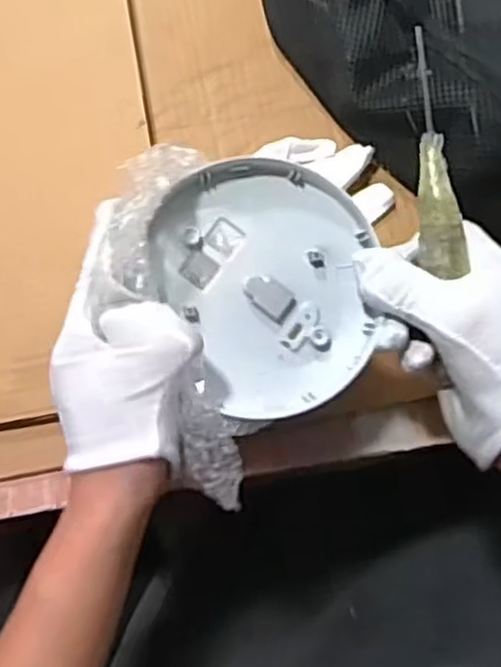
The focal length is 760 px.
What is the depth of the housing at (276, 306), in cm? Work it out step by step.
Opposite edges: (263, 159), (263, 424)
Physical size ≈ 14.4 cm
Size in pixels = 424 - 159 = 265 px
Depth = focal length * physical size / size in pixels = 760 * 14.4 / 265 = 41.3 cm
